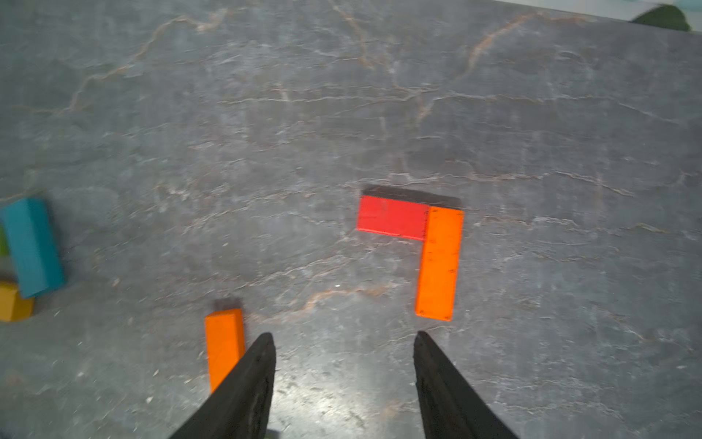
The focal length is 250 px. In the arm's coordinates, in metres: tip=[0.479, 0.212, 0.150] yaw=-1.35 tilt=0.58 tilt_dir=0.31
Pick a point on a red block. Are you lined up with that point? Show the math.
Red block: pixel (386, 217)
Where the gripper would land: (355, 288)
Offset right in the image ~ 0.028 m
Offset up in the image ~ 0.062 m
Image right, in the arm's axes = (cos(yaw), sin(yaw)) = (cos(-1.35), sin(-1.35)) = (0.219, -0.976)
Image up, in the arm's axes = (-sin(yaw), cos(yaw)) = (0.976, 0.219)
Move = offset right * image right + offset up * image up = 0.028 * (0.219, -0.976) + 0.062 * (0.976, 0.219) = (0.067, -0.014) m
New position = tip + move = (0.479, 0.212) + (0.067, -0.014) = (0.546, 0.198) m
Length of the move = sqrt(0.067**2 + (-0.014)**2) = 0.068 m
Lined up (within 0.02 m)? 0.068 >= 0.02, so no
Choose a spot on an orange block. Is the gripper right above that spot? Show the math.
Orange block: pixel (444, 220)
Where the gripper would land: (355, 288)
Offset right in the image ~ 0.080 m
Offset up in the image ~ 0.059 m
Image right, in the arm's axes = (cos(yaw), sin(yaw)) = (cos(-1.35), sin(-1.35)) = (0.219, -0.976)
Image up, in the arm's axes = (-sin(yaw), cos(yaw)) = (0.976, 0.219)
Move = offset right * image right + offset up * image up = 0.080 * (0.219, -0.976) + 0.059 * (0.976, 0.219) = (0.075, -0.065) m
New position = tip + move = (0.479, 0.212) + (0.075, -0.065) = (0.554, 0.147) m
Length of the move = sqrt(0.075**2 + (-0.065)**2) = 0.099 m
Lined up (within 0.02 m)? 0.099 >= 0.02, so no
